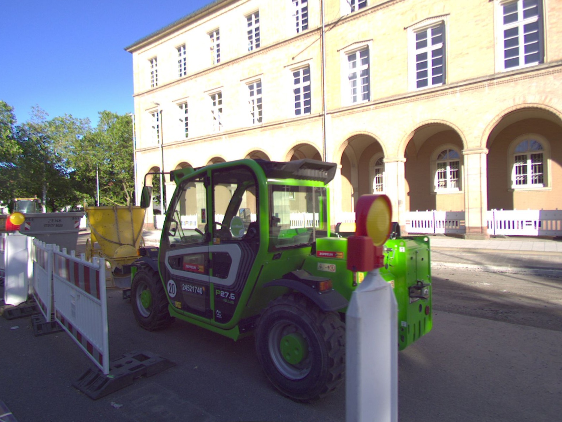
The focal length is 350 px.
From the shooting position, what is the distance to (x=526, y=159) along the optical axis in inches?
741

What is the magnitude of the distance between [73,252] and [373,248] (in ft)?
41.3

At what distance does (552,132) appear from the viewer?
15.2m

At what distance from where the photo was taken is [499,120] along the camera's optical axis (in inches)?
546

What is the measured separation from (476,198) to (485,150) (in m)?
1.76

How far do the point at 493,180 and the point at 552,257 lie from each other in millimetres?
6707

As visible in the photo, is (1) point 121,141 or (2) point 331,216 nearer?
(2) point 331,216

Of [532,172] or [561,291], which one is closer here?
[561,291]

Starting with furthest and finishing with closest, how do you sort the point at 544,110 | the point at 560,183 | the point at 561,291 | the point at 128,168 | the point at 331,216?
1. the point at 128,168
2. the point at 560,183
3. the point at 544,110
4. the point at 561,291
5. the point at 331,216

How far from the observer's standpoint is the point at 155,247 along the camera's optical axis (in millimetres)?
4423

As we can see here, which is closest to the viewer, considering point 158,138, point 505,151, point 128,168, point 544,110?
point 544,110

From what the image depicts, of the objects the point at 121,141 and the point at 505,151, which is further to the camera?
the point at 121,141

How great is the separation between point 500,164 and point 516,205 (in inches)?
74.2

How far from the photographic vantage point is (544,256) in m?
10.5

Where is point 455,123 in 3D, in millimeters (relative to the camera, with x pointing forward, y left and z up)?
(14310, -6790, 3340)

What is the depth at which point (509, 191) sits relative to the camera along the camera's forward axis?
52.6 feet

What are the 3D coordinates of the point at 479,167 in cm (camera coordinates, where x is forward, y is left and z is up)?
(1391, -747, 161)

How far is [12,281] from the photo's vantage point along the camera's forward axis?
7.13m

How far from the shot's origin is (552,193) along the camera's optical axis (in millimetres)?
15272

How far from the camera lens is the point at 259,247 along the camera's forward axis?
13.9ft

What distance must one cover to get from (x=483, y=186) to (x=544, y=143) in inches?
161

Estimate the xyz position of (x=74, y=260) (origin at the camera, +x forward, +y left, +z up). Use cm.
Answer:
(1147, 707, -164)

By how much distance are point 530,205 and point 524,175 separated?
52.4 inches
